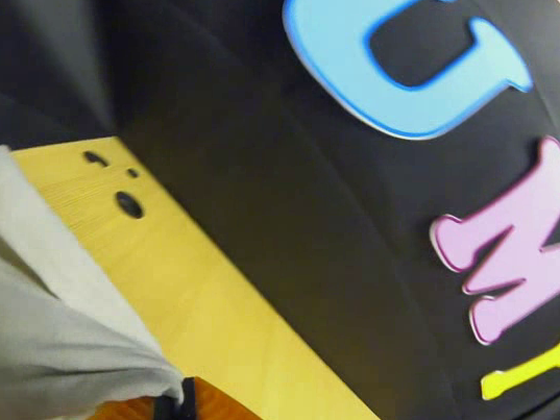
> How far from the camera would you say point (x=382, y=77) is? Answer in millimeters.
Close to 361 millimeters.
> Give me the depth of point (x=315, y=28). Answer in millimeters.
I'd estimate 350 millimeters.
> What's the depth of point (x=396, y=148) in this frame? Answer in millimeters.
I'd say 394 millimeters.
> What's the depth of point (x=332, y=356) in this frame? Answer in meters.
The depth is 0.616 meters.
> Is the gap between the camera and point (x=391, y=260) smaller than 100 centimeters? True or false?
True
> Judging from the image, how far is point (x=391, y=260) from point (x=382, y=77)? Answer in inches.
It's about 10.5 inches.
